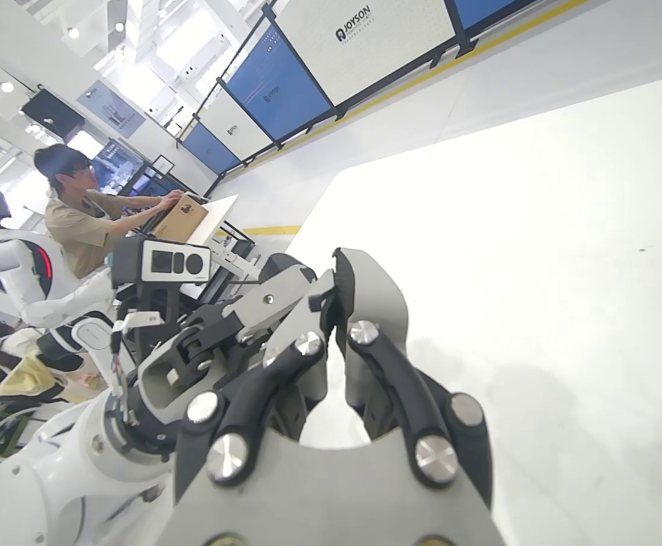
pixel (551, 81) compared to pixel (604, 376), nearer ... pixel (604, 376)
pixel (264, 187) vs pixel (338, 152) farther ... pixel (264, 187)
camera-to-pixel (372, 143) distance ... 206 cm
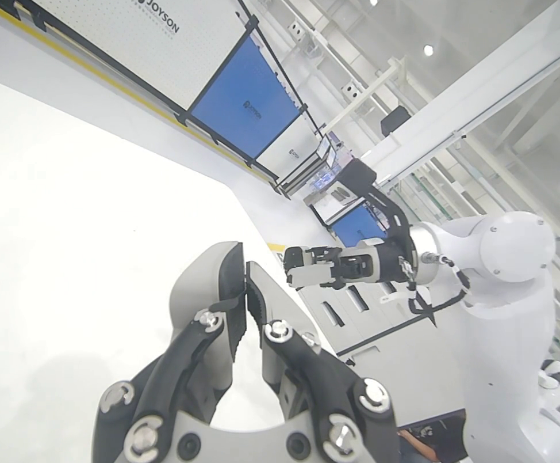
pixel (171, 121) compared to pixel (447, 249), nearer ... pixel (447, 249)
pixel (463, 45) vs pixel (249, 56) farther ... pixel (463, 45)
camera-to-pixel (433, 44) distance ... 400 cm
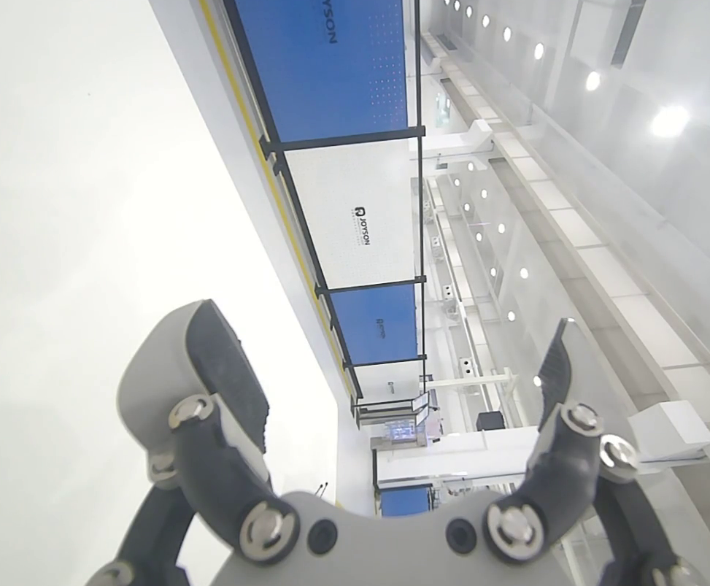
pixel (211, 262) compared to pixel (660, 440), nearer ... pixel (211, 262)
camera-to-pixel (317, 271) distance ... 280 cm
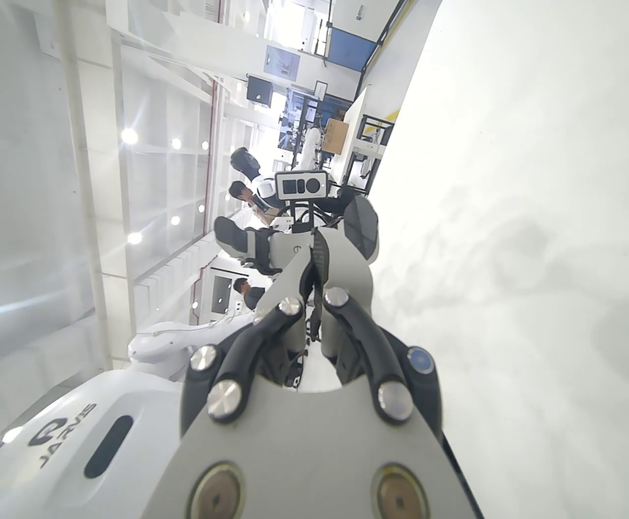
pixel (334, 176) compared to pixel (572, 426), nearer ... pixel (572, 426)
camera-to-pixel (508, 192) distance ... 21 cm
